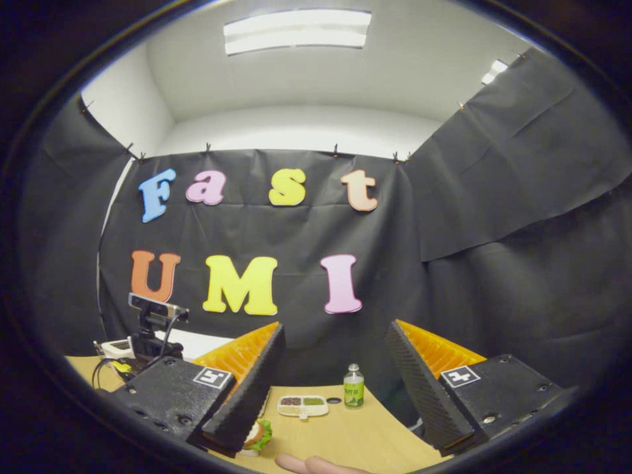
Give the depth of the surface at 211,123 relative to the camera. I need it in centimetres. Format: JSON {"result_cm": 145.2}
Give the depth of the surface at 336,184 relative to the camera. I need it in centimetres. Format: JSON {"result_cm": 113.0}
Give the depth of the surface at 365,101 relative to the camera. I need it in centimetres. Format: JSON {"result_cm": 163.9}
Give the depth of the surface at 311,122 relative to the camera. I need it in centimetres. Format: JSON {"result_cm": 151.5}
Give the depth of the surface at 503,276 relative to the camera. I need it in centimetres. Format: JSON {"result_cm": 47.1}
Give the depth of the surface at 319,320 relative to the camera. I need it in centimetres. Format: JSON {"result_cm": 86.2}
